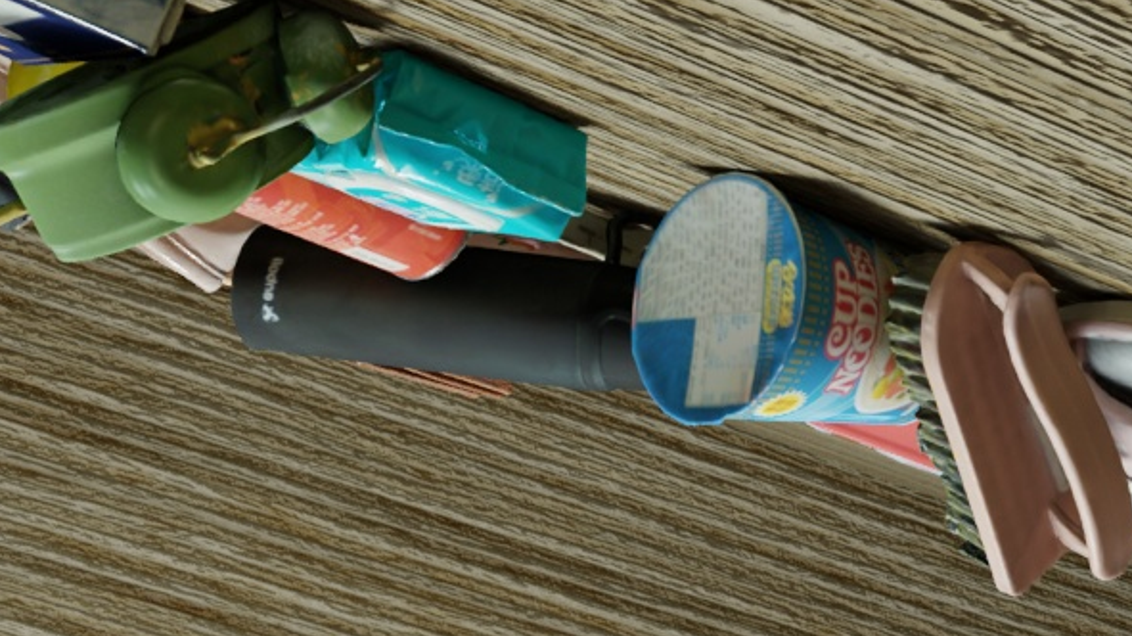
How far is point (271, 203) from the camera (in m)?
0.75
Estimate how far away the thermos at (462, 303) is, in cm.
89.1
